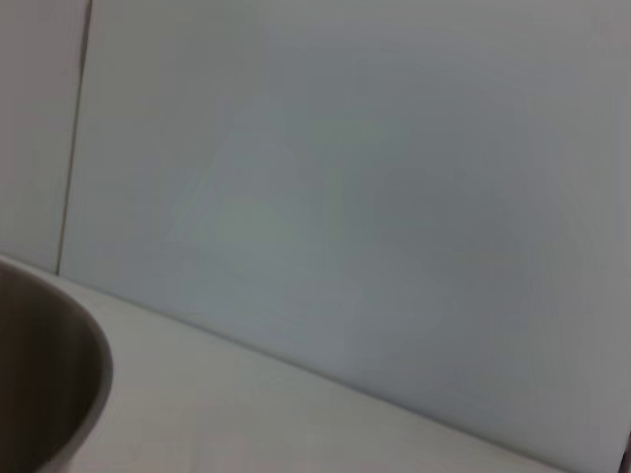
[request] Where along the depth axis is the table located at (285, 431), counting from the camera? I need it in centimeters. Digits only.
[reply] 36.8
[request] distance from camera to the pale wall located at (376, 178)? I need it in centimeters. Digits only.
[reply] 41.3
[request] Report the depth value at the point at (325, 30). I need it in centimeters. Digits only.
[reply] 41.3
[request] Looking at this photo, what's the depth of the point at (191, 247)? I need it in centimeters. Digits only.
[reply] 48.2
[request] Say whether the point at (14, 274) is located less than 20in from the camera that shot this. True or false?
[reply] True.
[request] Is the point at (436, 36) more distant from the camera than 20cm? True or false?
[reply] True.
